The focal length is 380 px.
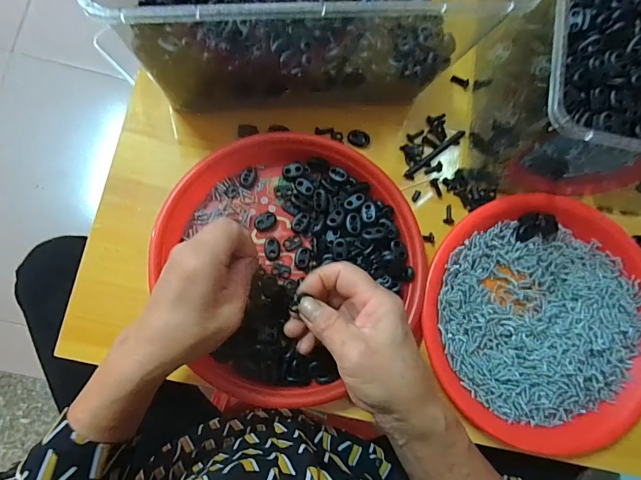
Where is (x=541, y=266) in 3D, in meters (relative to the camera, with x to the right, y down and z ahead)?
(0.210, 0.027, 0.387)

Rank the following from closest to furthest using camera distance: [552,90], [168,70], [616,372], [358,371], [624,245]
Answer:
1. [358,371]
2. [552,90]
3. [168,70]
4. [616,372]
5. [624,245]

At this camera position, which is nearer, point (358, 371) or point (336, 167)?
point (358, 371)

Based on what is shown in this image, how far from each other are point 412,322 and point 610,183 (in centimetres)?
25.0

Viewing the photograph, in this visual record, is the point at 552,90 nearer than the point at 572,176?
Yes

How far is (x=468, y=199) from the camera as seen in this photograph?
399 mm

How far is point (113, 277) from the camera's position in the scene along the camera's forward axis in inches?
13.14

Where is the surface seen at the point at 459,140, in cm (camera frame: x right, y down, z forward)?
(13.8, -9.8, 41.1)

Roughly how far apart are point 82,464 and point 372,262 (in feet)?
0.861

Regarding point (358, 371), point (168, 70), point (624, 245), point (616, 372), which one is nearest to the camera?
point (358, 371)

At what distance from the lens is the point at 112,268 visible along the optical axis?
334 mm

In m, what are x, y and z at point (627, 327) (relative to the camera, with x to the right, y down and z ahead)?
(0.283, 0.084, 0.376)

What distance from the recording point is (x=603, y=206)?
1.411 feet

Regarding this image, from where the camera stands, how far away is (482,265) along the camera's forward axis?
380 mm

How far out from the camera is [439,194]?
398 mm

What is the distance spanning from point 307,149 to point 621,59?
0.943 feet

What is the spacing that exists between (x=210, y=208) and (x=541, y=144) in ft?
1.033

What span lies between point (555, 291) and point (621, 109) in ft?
0.568

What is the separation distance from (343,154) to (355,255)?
0.095 m

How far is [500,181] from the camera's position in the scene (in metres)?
0.401

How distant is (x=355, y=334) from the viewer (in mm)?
244

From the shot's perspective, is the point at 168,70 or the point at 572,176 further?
the point at 572,176

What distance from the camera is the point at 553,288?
0.384 metres
